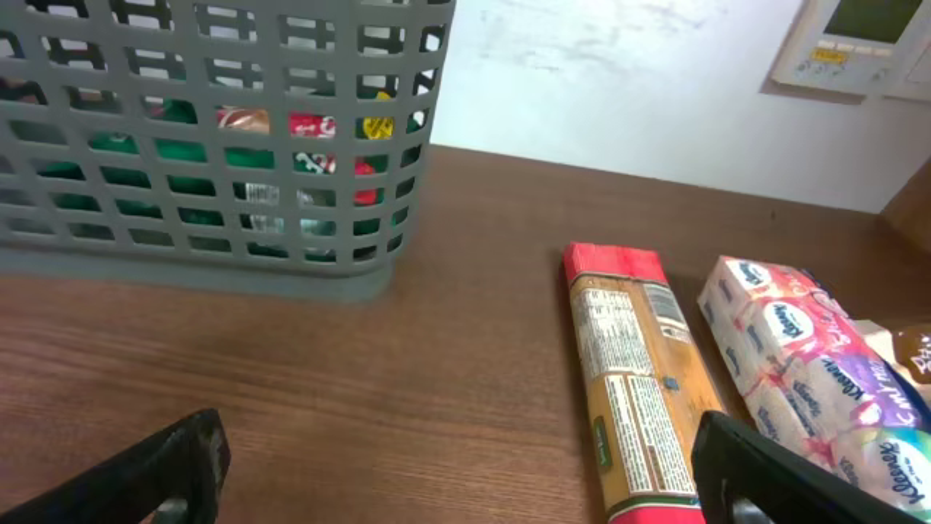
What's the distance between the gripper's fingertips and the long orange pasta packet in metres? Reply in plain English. From the fingertips, the distance to the long orange pasta packet comes to 0.218 m.
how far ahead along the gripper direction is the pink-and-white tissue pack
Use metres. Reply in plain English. Only counting the approach direction, the pink-and-white tissue pack is forward of the fingertip plane by 0.151 m.
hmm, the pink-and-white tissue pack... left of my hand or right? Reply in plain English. Aligning the TCP with the pink-and-white tissue pack requires a shift to the right.
